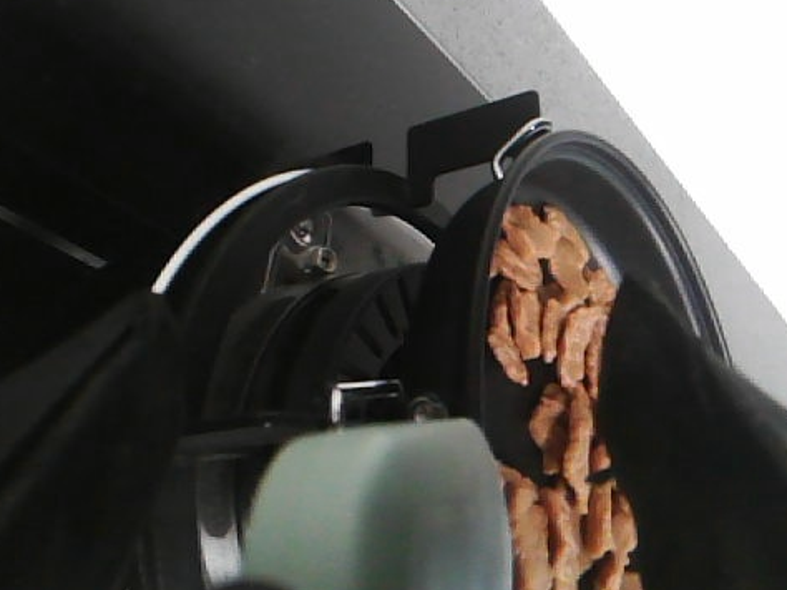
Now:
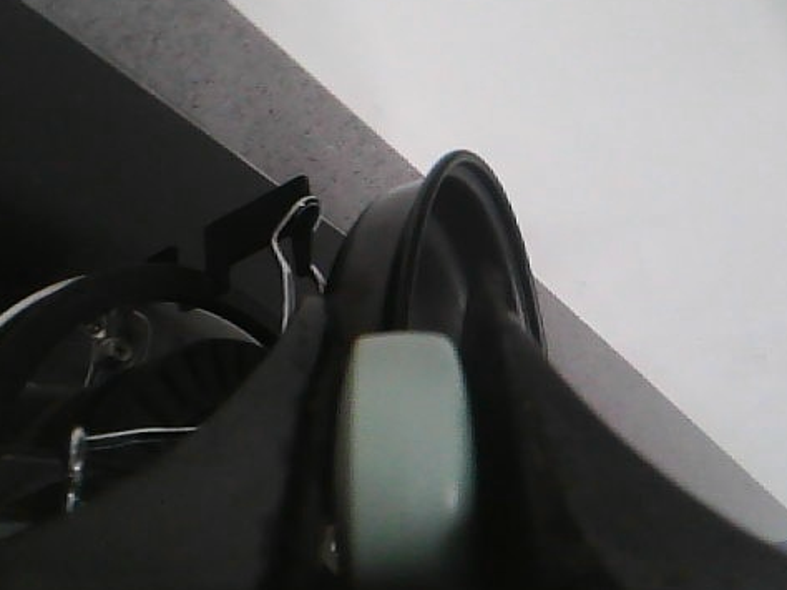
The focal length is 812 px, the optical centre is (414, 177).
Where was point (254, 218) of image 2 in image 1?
[473, 132]
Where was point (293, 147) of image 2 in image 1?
[485, 38]
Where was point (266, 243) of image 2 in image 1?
[486, 160]
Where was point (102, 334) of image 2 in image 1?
[307, 240]
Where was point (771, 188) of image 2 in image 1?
out of view
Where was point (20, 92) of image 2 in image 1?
out of view
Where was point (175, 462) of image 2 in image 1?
on the gripper
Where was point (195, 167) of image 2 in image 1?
[395, 54]
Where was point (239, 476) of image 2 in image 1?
on the gripper
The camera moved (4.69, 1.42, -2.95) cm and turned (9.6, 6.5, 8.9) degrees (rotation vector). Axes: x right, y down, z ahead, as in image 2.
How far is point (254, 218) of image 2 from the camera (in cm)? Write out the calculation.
In image 1: (473, 132)
Lens distortion: small
With the camera's turn undone = (473, 132) rotated by (-9.6, -6.5, -8.9) degrees = (384, 267)
Shift in x = 384 − 254 = 130 px
Pixels from centre = 384 − 414 = -30 px
Depth = (focal length × move right − pixels from centre × move ahead) / shift = (812 × 4.69 − (-30) × (-2.95)) / 130 = (3808.28 − 88.5) / 130 = 3719.78 / 130 = 28.6 cm
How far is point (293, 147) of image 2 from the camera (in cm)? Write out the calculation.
In image 1: (485, 38)
Lens distortion: small
With the camera's turn undone = (485, 38) rotated by (-9.6, -6.5, -8.9) degrees = (381, 173)
Shift in x = 381 − 293 = 88 px
Pixels from centre = 381 − 414 = -33 px
Depth = (focal length × move right − pixels from centre × move ahead) / shift = (812 × 4.69 − (-33) × (-2.95)) / 88 = (3808.28 − 97.35) / 88 = 3710.93 / 88 = 42.2 cm
